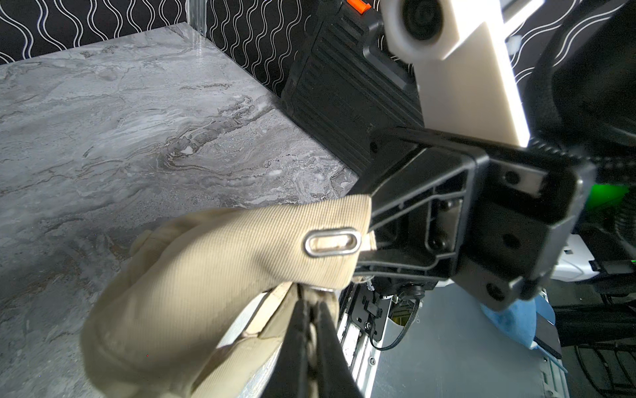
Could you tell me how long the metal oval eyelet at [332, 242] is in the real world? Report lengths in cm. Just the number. 2.4
